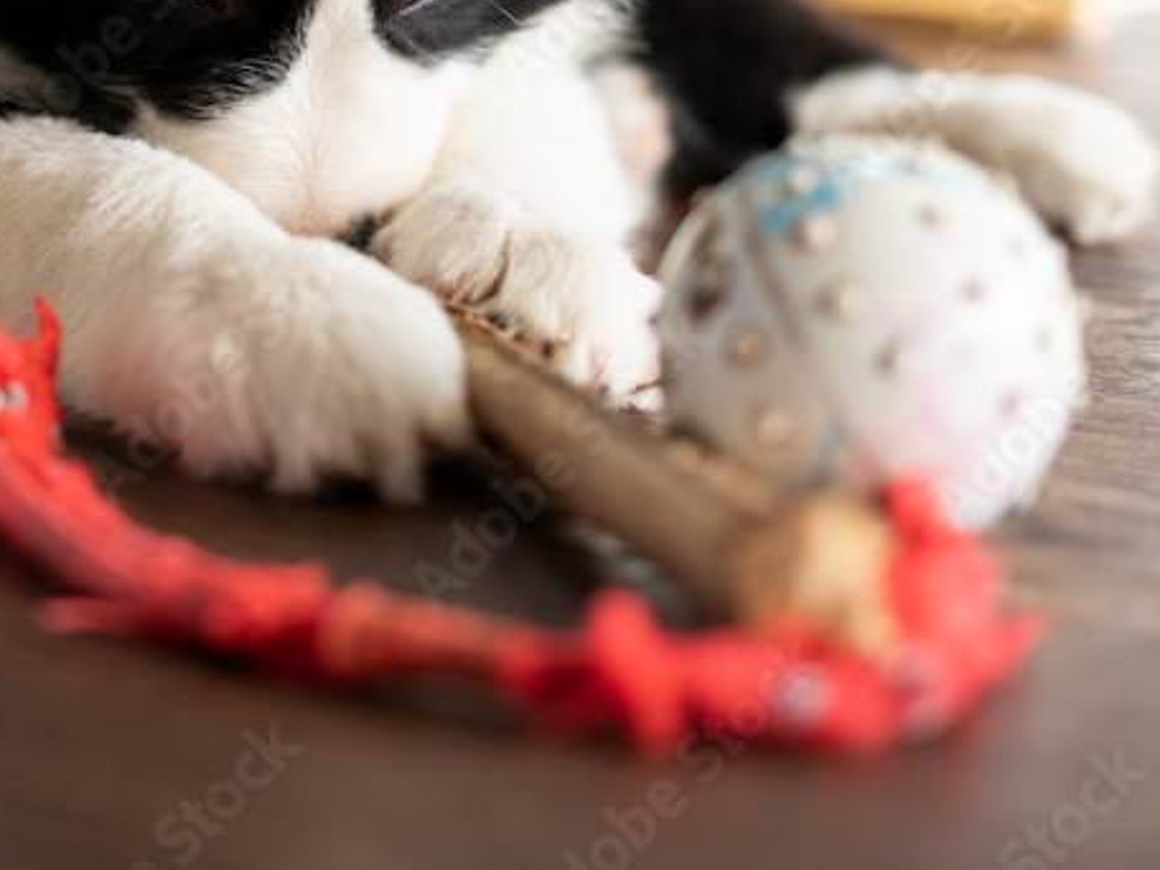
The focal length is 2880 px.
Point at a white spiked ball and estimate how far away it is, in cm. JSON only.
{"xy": [876, 324], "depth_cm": 41.2}
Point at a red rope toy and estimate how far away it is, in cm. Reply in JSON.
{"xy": [456, 642], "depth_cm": 38.2}
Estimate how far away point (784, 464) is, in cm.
41.6
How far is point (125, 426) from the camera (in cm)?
49.3
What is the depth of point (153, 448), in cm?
48.7
